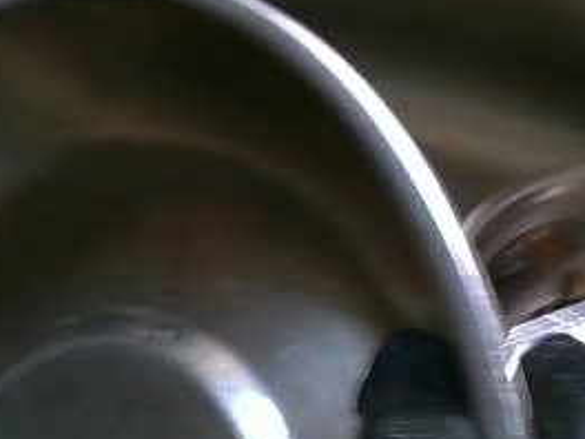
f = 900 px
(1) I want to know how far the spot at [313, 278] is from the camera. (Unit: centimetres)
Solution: Depth: 13.4 cm.
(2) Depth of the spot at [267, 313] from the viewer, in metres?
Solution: Approximately 0.139 m.
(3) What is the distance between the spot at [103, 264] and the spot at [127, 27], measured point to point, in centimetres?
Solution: Around 4.4 cm, point to point.
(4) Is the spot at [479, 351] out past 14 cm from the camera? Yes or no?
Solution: no
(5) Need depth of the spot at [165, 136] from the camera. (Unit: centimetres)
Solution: It's about 15.1 cm away.
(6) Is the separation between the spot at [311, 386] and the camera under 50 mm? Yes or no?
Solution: no
